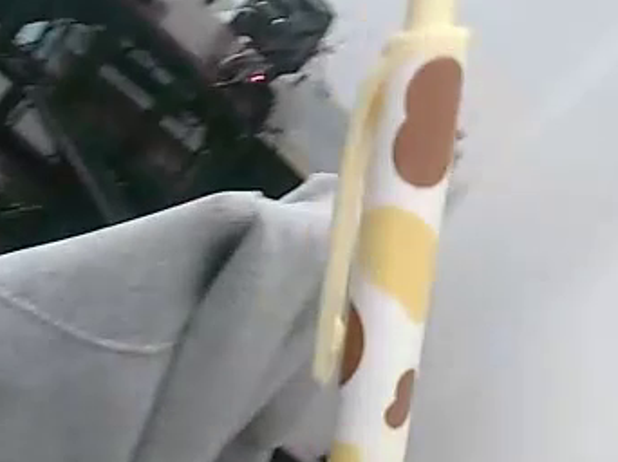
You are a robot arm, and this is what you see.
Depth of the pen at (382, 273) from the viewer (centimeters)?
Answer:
The pen at (382, 273) sits about 12.1 cm away.
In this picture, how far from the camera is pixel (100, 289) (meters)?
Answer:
About 0.484 m.
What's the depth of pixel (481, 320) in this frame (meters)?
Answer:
Maybe 1.483 m.
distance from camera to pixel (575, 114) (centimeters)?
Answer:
145.6 cm or so.
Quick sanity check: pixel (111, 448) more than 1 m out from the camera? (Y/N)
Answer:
N
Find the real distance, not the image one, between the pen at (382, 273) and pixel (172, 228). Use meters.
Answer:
Somewhere around 0.364 m.
